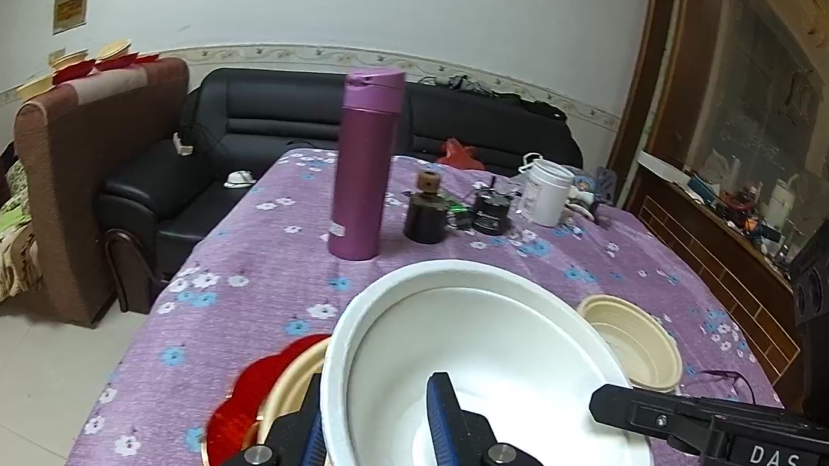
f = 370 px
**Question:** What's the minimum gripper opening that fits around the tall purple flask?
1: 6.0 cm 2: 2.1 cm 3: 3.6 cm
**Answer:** 1

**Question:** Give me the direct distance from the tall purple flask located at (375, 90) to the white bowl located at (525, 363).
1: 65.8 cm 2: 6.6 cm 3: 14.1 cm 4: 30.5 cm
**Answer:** 4

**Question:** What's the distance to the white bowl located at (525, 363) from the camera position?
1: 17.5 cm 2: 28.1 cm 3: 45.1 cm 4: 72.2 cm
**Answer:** 1

